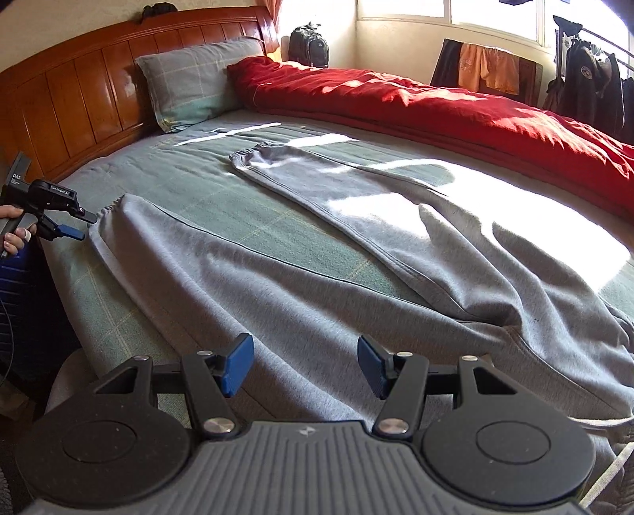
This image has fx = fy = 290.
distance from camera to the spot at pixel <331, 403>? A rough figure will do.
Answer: Roughly 22 centimetres.
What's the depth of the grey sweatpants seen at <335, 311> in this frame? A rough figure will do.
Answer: Depth: 30 centimetres.
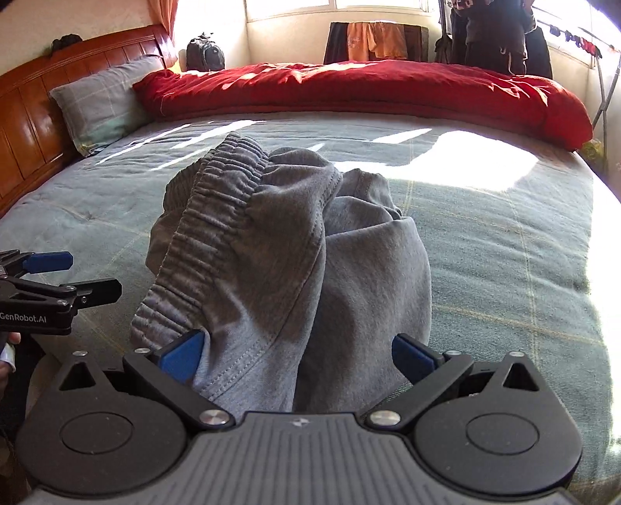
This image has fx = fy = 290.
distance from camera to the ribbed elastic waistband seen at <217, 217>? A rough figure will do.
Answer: Roughly 16 centimetres.
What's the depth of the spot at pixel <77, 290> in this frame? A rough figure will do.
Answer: Depth: 15 centimetres.
